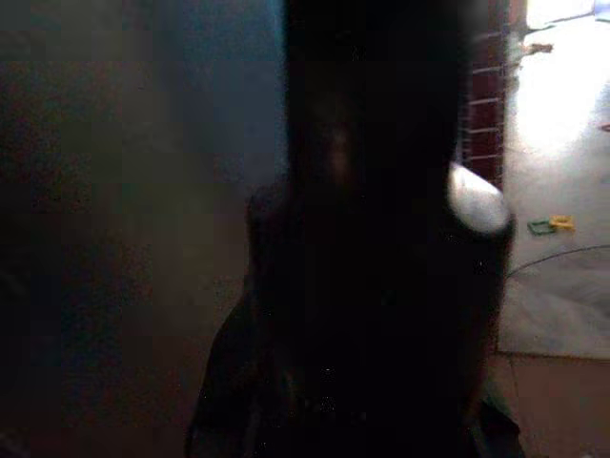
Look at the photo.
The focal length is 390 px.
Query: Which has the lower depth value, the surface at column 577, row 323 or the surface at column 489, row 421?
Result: The surface at column 489, row 421
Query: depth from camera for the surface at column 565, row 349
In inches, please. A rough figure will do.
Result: Approx. 34 in
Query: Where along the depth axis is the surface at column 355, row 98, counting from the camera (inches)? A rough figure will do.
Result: Approx. 2 in
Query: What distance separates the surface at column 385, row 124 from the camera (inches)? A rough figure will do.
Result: Approx. 2 in
